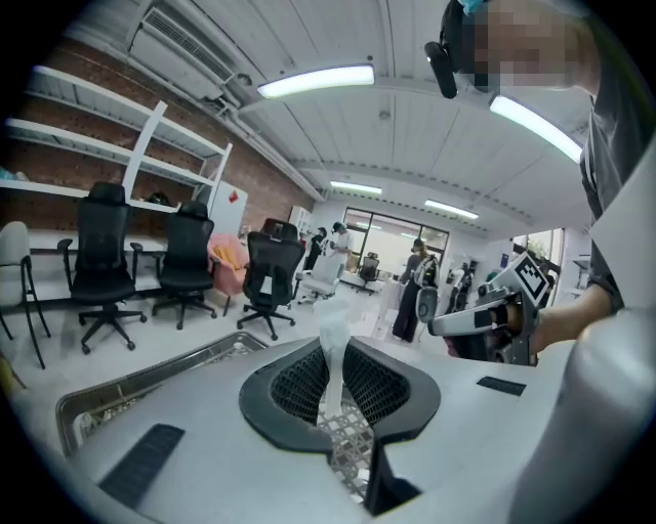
<question>What is the distance between the camera and the spot at pixel (403, 209)? Answer in a sentence.</question>
<answer>The spot at pixel (403, 209) has a depth from the camera of 431 centimetres.</answer>
<question>The spot at pixel (298, 166) or the spot at pixel (411, 169), farther from camera? Answer in a sentence.</question>
<answer>Comparing the spot at pixel (298, 166) with the spot at pixel (411, 169), the object at greater depth is the spot at pixel (298, 166).</answer>
<question>How far is the spot at pixel (371, 247) from where the picture was taken? Answer in a sentence.</question>
<answer>Seen from the camera, the spot at pixel (371, 247) lies at a depth of 472 centimetres.</answer>
